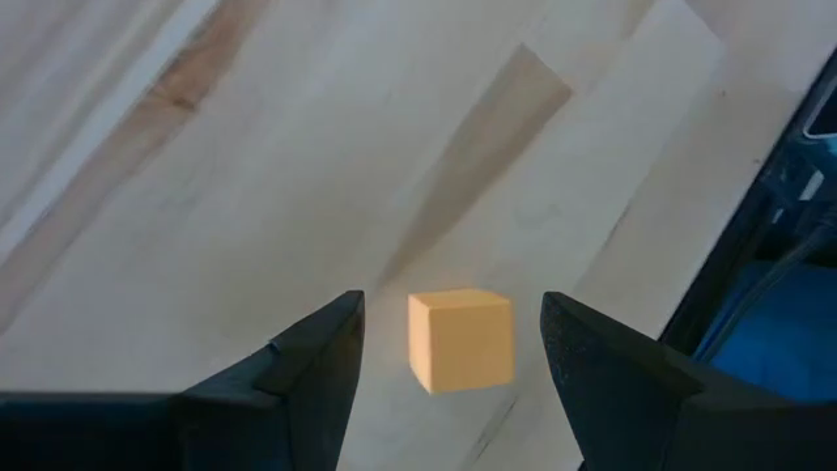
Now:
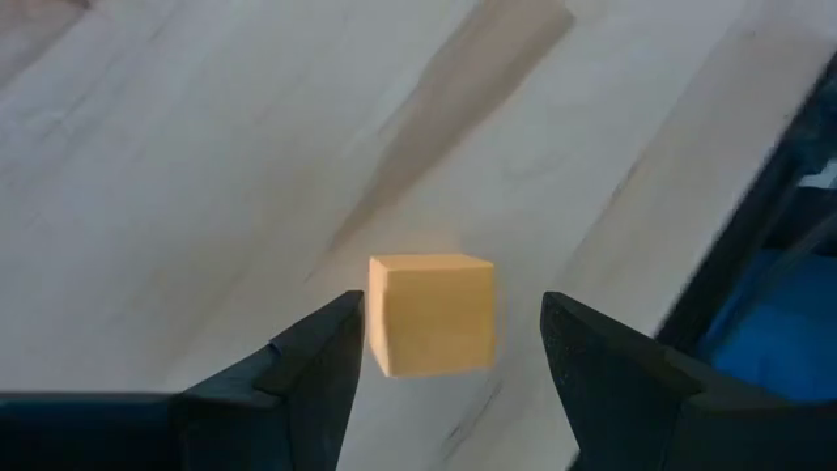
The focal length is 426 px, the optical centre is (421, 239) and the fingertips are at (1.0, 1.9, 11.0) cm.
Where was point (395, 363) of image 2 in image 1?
[434, 382]
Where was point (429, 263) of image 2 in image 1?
[460, 300]
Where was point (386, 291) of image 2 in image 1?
[429, 326]
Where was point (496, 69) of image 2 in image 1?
[509, 135]
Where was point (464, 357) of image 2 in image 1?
[488, 376]
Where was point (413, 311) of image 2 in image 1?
[448, 340]
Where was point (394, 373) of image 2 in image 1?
[434, 390]
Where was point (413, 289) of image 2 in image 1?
[449, 323]
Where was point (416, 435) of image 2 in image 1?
[448, 441]
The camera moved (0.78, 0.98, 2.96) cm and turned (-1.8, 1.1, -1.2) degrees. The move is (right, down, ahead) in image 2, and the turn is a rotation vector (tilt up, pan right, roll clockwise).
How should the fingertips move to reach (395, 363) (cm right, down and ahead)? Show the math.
Match in image 1: (434, 382)
Lens distortion: small
With the camera's turn undone = (434, 382) rotated by (1.8, -1.1, 1.2) degrees = (423, 367)
Parallax in x = 423 - 395 = 28 px
Pixels from centre = 423 - 421 = 2 px
Depth = (focal length * move right - pixels from centre * move ahead) / parallax = (426 * 0.78 - 2 * 2.96) / 28 = (332.28 - 5.92) / 28 = 326.36 / 28 = 11.7 cm
Right of the camera = (x - centre x) * depth / focal length = (395 - 421) * 11.7 / 426 = -0.7 cm
Down from the camera = (y - centre y) * depth / focal length = (363 - 239) * 11.7 / 426 = 3.4 cm
From the fingertips = (right, down, depth) - fingertips = (-0.7, 3.4, 11.7) - (1.0, 1.9, 11.0) = (-1.7, 1.5, 0.7) cm
Between the fingers? maybe
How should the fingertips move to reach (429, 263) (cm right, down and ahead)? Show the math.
Match in image 1: (460, 300)
Lens distortion: small
With the camera's turn undone = (460, 300) rotated by (1.8, -1.1, 1.2) degrees = (450, 287)
Parallax in y = 287 - 263 = 24 px
Pixels from centre = 287 - 239 = 48 px
Depth = (focal length * move down - pixels from centre * move ahead) / parallax = (426 * 0.98 - 48 * 2.96) / 24 = (417.48 - 142.08) / 24 = 275.4 / 24 = 11.5 cm
Right of the camera = (x - centre x) * depth / focal length = (429 - 421) * 11.5 / 426 = 0.2 cm
Down from the camera = (y - centre y) * depth / focal length = (263 - 239) * 11.5 / 426 = 0.6 cm
From the fingertips = (right, down, depth) - fingertips = (0.2, 0.6, 11.5) - (1.0, 1.9, 11.0) = (-0.8, -1.3, 0.5) cm
Between the fingers? maybe
